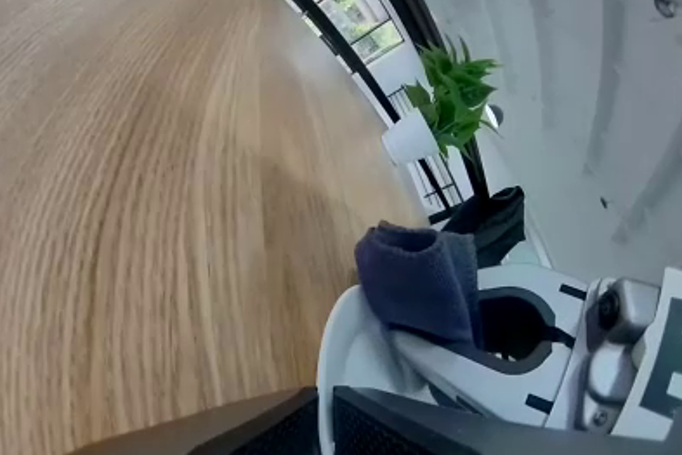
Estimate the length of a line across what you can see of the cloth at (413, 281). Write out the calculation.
Real size: about 6.3 cm
Edge pixels: (360, 275), (476, 289)
Size in pixels = sqrt((476 - 360)^2 + (289 - 275)^2) = 117 px
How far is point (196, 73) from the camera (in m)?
0.12
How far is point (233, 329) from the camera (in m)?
0.09
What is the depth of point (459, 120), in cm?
42.2
